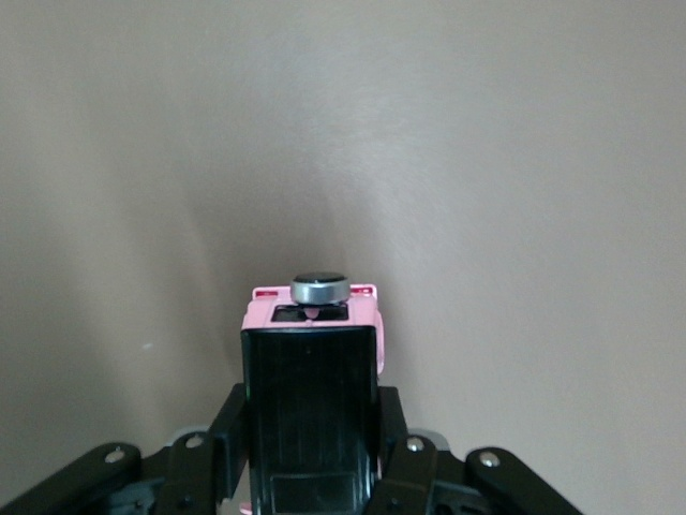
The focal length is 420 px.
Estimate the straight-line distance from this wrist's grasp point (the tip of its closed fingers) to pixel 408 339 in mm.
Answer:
80

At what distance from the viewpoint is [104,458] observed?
0.107 meters

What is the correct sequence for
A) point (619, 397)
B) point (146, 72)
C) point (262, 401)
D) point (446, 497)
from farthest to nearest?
1. point (619, 397)
2. point (146, 72)
3. point (262, 401)
4. point (446, 497)

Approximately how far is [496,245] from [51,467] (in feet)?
0.906

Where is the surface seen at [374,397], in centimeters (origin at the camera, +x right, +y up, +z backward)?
(1.0, -4.6, -13.8)

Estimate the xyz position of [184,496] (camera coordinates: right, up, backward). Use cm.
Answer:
(-3.5, -5.2, -8.9)

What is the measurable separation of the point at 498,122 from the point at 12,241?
26.3 cm

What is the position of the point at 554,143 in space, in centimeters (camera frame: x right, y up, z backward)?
(11.0, 6.1, -21.7)

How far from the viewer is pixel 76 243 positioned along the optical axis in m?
0.218

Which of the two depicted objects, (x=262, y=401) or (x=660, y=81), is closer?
(x=262, y=401)

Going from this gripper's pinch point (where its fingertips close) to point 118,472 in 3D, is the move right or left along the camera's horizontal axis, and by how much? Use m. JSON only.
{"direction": "left", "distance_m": 0.046}

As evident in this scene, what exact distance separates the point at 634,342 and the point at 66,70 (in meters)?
0.335

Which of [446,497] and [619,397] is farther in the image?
[619,397]

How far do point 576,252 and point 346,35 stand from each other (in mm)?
166

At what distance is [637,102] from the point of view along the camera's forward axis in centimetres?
21.5

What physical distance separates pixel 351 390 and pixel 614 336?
0.576 ft

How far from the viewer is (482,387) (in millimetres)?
231

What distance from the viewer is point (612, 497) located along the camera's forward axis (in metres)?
0.240

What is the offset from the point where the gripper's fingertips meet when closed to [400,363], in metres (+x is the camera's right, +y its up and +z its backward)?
(0.041, 0.002, -0.065)

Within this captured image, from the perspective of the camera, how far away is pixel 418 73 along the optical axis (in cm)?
21.1

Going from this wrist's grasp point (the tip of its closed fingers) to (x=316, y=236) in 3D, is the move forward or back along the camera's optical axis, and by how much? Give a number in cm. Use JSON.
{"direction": "forward", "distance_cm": 5.6}

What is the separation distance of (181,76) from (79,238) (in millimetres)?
100

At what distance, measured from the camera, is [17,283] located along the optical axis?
21.9 centimetres

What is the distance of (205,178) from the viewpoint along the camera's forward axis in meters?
0.215

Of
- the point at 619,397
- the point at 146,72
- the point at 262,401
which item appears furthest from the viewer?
the point at 619,397

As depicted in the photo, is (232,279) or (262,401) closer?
(262,401)

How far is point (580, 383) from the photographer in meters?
0.232
